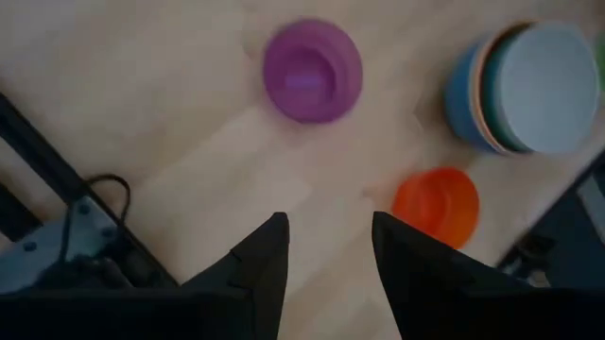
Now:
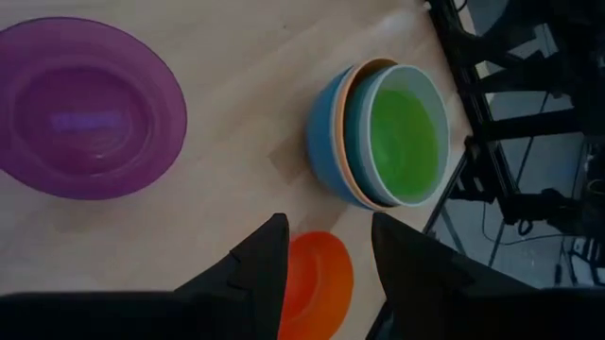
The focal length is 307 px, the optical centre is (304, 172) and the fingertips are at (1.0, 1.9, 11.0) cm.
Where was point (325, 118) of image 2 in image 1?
[462, 81]
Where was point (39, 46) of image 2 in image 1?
[292, 39]
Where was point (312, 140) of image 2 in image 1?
[449, 100]
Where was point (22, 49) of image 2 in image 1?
[285, 42]
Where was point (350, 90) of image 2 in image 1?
[488, 53]
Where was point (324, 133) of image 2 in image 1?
[461, 94]
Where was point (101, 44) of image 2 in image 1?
[318, 35]
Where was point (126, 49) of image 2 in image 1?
[329, 36]
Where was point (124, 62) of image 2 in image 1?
[326, 45]
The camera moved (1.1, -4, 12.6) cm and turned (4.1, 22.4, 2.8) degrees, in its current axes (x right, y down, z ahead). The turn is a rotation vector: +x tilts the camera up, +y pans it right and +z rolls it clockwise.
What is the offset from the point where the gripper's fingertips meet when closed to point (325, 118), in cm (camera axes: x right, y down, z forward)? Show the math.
Match in image 1: (462, 81)
Lens distortion: small
With the camera's turn undone = (462, 81) rotated by (-4.1, -22.4, -2.8) degrees = (325, 109)
Parallax in y = 109 - 118 = -9 px, too small to triangulate
Estimated depth ≈ 31.0 cm
Right of the camera = (x - centre x) × depth / focal length = (325 - 304) × 31.0 / 307 = 2.1 cm
Down from the camera = (y - centre y) × depth / focal length = (118 - 172) × 31.0 / 307 = -5.5 cm
Offset = (right, down, depth) - fingertips = (2.1, -5.5, 31.0) - (1.0, 1.9, 11.0) = (1.1, -7.4, 20.0) cm
Would closing now pinch that exact spot? no
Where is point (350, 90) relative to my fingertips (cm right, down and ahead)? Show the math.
Match in image 1: (488, 53)
Lens distortion: small
With the camera's turn undone = (488, 53) rotated by (-4.1, -22.4, -2.8) degrees = (343, 86)
Parallax in x = 343 - 350 = -7 px, too small to triangulate
Estimated depth ≈ 31.2 cm
Right of the camera = (x - centre x) × depth / focal length = (350 - 304) × 31.2 / 307 = 4.7 cm
Down from the camera = (y - centre y) × depth / focal length = (90 - 172) × 31.2 / 307 = -8.3 cm
Offset = (right, down, depth) - fingertips = (4.7, -8.3, 31.2) - (1.0, 1.9, 11.0) = (3.7, -10.2, 20.2) cm
Would closing now pinch that exact spot? no
